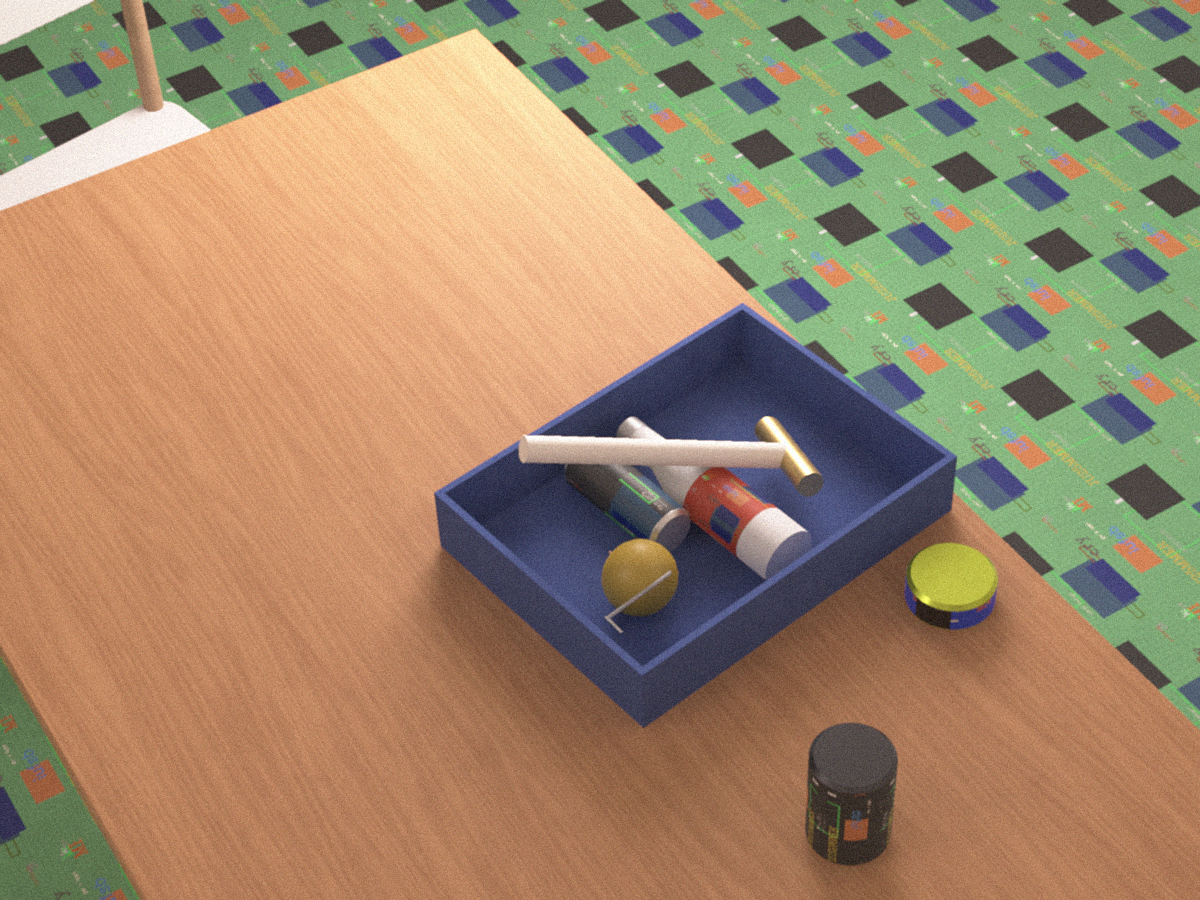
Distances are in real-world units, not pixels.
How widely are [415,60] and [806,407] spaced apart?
2.506ft

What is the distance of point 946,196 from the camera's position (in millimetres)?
3697

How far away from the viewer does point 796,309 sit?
3.519 metres

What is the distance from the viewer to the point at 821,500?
2255mm

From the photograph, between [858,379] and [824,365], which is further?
[858,379]

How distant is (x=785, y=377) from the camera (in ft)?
7.706

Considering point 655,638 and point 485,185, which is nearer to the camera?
point 655,638

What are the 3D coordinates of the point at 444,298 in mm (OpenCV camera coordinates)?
(-169, -164, 2490)

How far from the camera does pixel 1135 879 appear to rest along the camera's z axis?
1.938 metres

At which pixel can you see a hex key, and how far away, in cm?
[631,601], 210.2 cm

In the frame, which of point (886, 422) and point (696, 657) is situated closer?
point (696, 657)

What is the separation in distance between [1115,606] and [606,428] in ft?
3.481

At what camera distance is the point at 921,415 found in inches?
131.79

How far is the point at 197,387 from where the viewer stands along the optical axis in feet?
7.890

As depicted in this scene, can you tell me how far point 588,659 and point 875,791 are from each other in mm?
326

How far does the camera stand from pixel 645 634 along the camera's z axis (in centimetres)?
214.2

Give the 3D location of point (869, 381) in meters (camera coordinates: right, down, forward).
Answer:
(0.399, -0.101, 3.402)

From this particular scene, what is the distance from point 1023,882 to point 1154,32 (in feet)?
7.880
